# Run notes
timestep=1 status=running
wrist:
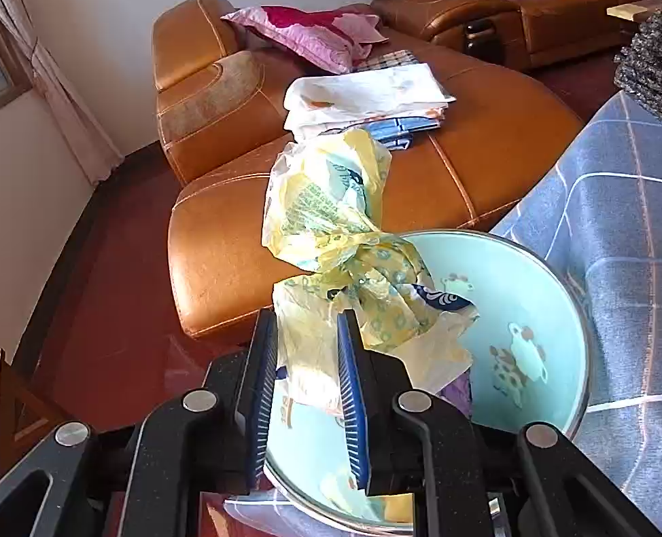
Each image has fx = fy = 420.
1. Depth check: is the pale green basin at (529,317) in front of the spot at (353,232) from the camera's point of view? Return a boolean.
False
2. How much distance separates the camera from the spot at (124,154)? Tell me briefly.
Close to 8.0 feet.
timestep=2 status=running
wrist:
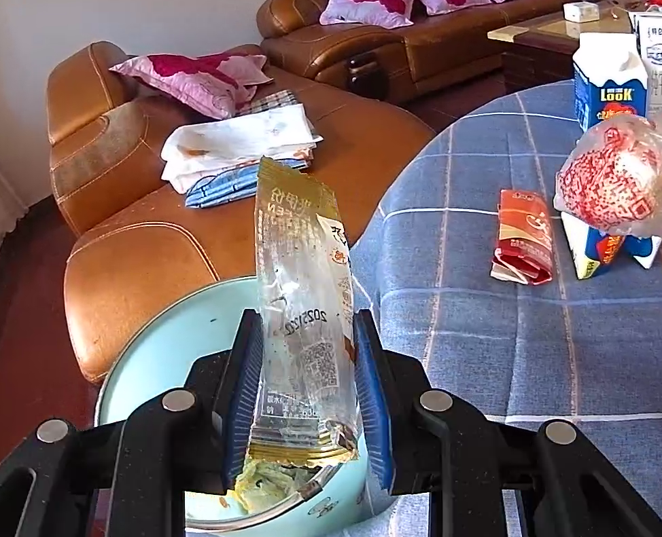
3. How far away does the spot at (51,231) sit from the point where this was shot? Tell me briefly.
Estimated at 7.0 feet.
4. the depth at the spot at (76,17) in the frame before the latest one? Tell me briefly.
Maybe 6.1 feet.
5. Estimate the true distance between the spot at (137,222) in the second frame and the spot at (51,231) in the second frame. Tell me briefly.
The distance is about 5.4 feet.
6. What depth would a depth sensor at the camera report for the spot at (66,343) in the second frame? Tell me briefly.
Roughly 4.4 feet from the viewpoint.
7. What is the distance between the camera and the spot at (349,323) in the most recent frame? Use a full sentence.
The camera is 0.4 feet from the spot at (349,323) in the most recent frame.
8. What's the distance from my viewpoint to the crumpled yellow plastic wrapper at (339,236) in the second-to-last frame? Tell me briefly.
Around 0.5 feet.
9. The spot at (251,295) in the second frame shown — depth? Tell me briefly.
About 1.2 feet.
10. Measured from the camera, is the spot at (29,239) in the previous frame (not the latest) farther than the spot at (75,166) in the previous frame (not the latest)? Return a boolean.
False
